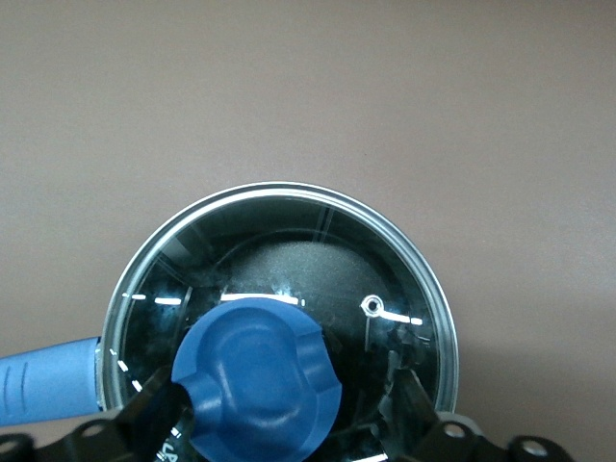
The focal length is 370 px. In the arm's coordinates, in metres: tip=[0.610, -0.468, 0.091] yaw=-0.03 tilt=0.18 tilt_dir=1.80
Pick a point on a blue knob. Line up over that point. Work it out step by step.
Blue knob: pixel (253, 368)
Where the gripper would land: (287, 376)
Offset right in the picture ≈ -0.008 m
Offset up in the picture ≈ 0.012 m
Picture right, in the arm's axes = (cos(yaw), sin(yaw)) = (cos(-0.03), sin(-0.03)) = (1.000, -0.030)
Picture up, in the arm's axes = (-sin(yaw), cos(yaw)) = (0.030, 1.000)
Move = offset right * picture right + offset up * picture up = -0.008 * (1.000, -0.030) + 0.012 * (0.030, 1.000) = (-0.008, 0.012) m
New position = tip + move = (0.610, -0.468) + (-0.008, 0.012) = (0.602, -0.456) m
Distance to move = sqrt((-0.008)^2 + 0.012^2) = 0.014 m
Lined up before moving (within 0.02 m)? 0.014 < 0.02, so yes
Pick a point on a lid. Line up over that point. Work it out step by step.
Lid: pixel (302, 245)
Where the gripper would land: (287, 376)
Offset right in the picture ≈ 0.004 m
Offset up in the picture ≈ 0.060 m
Picture right, in the arm's axes = (cos(yaw), sin(yaw)) = (cos(-0.03), sin(-0.03)) = (1.000, -0.030)
Picture up, in the arm's axes = (-sin(yaw), cos(yaw)) = (0.030, 1.000)
Move = offset right * picture right + offset up * picture up = 0.004 * (1.000, -0.030) + 0.060 * (0.030, 1.000) = (0.006, 0.060) m
New position = tip + move = (0.610, -0.468) + (0.006, 0.060) = (0.616, -0.408) m
Distance to move = sqrt(0.006^2 + 0.060^2) = 0.060 m
Lined up before moving (within 0.02 m)? 0.060 >= 0.02, so no
